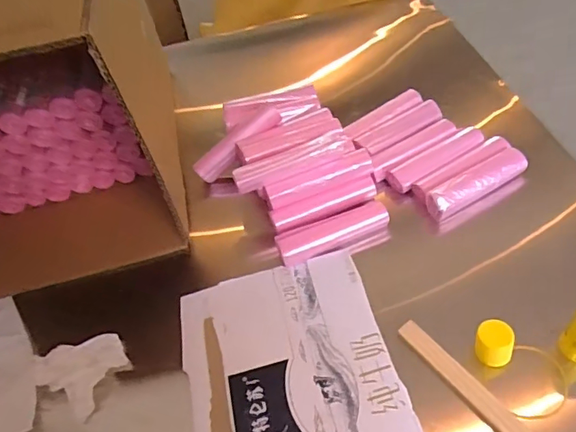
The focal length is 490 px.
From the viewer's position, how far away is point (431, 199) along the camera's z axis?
1.695 feet

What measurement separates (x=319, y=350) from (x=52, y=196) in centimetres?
41.0

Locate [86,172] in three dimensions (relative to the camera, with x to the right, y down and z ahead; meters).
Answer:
(-0.254, -0.055, 0.629)

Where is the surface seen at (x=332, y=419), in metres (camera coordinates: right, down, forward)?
(0.037, 0.168, 0.403)

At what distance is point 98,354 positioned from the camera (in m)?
0.476

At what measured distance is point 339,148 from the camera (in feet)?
1.717

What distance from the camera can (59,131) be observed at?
1.854 ft

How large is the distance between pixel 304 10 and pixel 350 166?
546 mm

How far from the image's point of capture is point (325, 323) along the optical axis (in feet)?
1.524

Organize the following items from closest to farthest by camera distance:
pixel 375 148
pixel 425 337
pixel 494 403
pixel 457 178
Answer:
pixel 494 403 < pixel 425 337 < pixel 457 178 < pixel 375 148

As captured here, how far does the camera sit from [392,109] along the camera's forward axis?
627 millimetres

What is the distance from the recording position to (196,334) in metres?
0.473

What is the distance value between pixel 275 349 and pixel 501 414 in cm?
19.8

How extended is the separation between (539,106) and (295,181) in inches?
54.07

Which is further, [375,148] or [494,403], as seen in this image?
[375,148]

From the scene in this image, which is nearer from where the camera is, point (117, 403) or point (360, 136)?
point (117, 403)

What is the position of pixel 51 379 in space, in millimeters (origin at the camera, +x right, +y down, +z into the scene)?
(-222, 154, 469)

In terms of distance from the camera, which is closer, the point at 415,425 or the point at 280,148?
the point at 415,425

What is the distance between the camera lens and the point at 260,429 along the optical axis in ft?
1.337

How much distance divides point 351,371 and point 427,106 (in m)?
0.359

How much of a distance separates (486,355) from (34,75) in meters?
0.561

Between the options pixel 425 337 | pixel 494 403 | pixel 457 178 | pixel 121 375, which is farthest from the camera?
pixel 457 178

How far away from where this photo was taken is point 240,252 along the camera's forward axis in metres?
0.580
